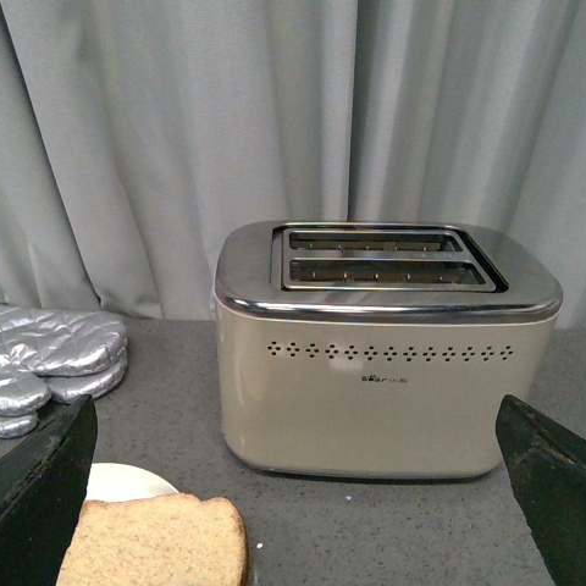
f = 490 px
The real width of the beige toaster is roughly 231 mm.
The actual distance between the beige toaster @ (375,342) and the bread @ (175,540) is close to 199 mm.
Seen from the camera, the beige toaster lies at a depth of 328 mm.
